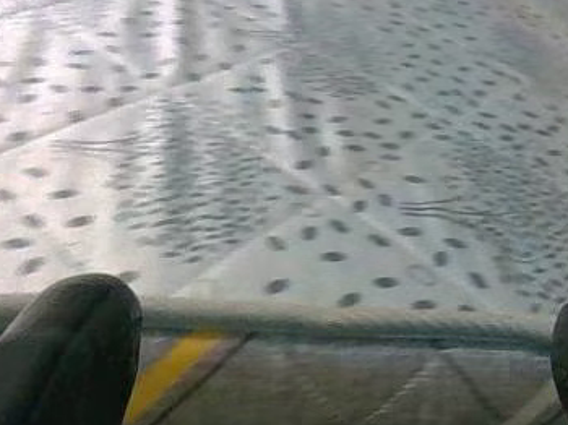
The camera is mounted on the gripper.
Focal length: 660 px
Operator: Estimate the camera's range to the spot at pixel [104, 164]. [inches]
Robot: 10.7 inches
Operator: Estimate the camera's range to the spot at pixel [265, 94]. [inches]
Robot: 13.1 inches
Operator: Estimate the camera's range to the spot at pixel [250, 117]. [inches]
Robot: 12.4 inches
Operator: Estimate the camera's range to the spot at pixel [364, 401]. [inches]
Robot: 9.0 inches
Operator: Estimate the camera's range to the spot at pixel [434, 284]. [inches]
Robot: 9.7 inches
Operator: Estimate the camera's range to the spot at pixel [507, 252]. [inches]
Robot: 10.6 inches
